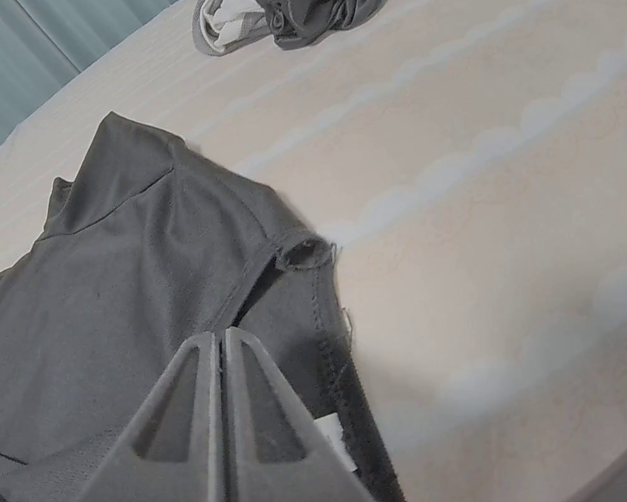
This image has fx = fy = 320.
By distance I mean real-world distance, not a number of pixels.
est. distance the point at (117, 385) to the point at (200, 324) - 52 millimeters.
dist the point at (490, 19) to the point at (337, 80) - 111 millimeters.
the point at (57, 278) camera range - 191 millimeters.
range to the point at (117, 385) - 135 millimeters.
